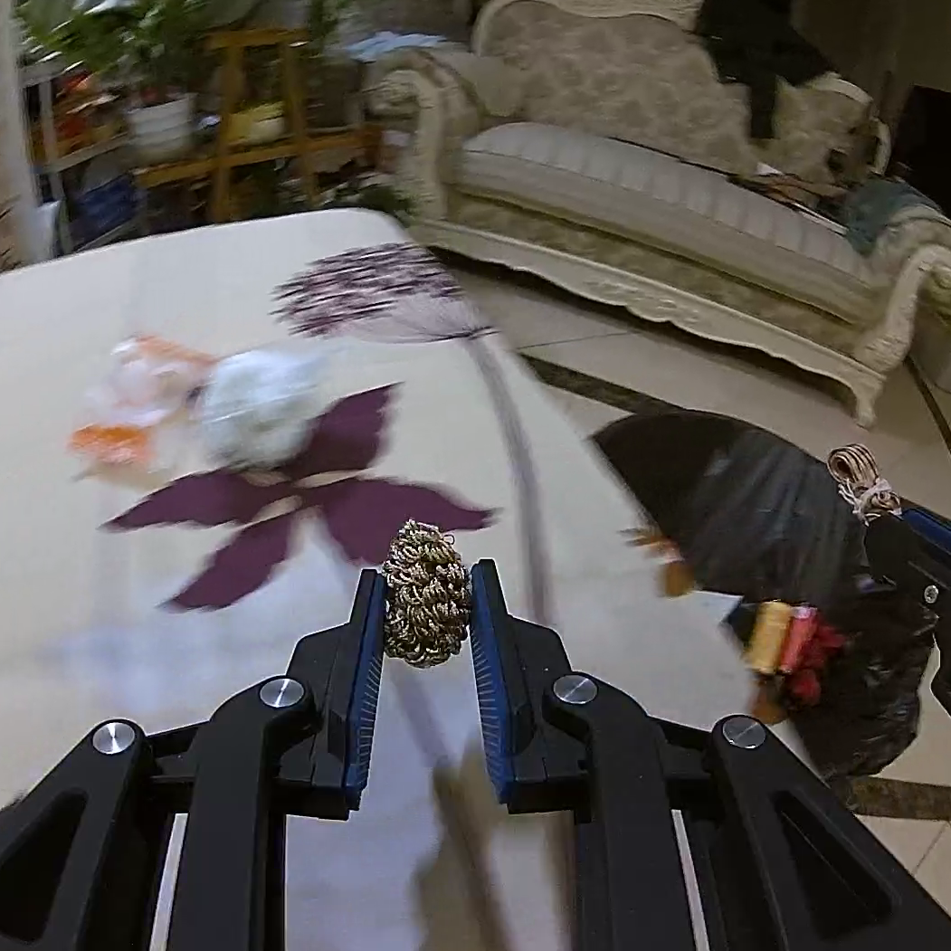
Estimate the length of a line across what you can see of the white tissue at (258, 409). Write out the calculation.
Actual span ≈ 4.3 cm
Endpoints: (255, 468), (262, 349)
Apparent span = √((262 - 255)² + (468 - 349)²) = 119 px
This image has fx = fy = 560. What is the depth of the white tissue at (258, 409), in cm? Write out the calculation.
Distance from the camera = focal length × actual span / apparent span = 560 × 4.3 / 119 = 20.2 cm
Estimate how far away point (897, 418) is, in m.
1.413
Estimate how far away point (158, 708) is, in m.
0.134
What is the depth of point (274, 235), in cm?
36.5
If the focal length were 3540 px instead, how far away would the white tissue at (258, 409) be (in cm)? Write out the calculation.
Distance from the camera = focal length × actual span / apparent span = 3540 × 4.3 / 119 = 127.9 cm
